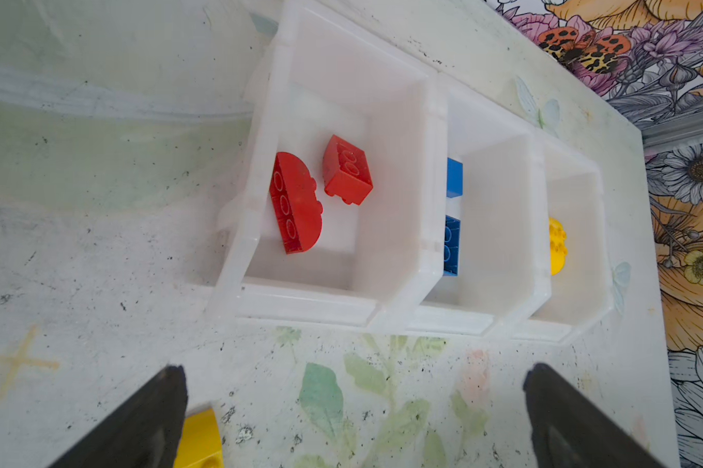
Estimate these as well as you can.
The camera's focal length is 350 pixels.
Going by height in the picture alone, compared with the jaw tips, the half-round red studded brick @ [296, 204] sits higher.
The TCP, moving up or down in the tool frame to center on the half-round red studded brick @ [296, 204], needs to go 2.4 centimetres down.
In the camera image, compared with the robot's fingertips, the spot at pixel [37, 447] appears lower.
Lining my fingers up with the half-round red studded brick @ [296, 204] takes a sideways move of 3.8 centimetres left.
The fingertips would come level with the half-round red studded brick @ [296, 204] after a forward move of 14.1 centimetres.
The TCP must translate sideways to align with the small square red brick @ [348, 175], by 0.4 centimetres left.
